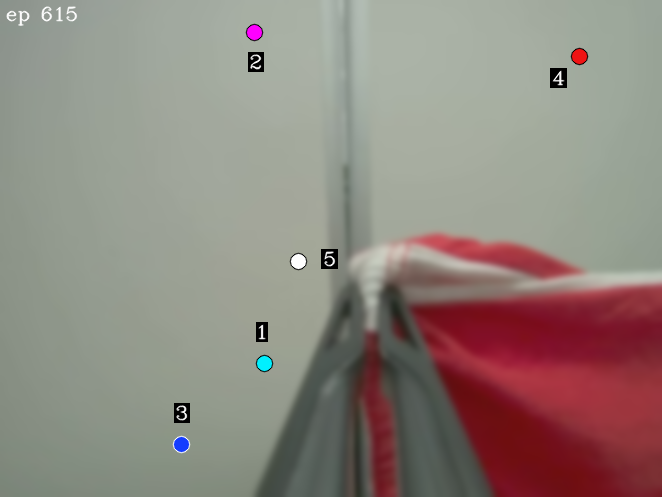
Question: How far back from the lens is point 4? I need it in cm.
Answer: 62.5 cm

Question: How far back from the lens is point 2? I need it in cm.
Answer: 53.0 cm

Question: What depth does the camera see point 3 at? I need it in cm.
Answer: 54.8 cm

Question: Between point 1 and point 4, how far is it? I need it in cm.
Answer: 78.3 cm

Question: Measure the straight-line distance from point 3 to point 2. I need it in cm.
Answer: 60.3 cm

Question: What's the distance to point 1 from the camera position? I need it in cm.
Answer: 57.4 cm

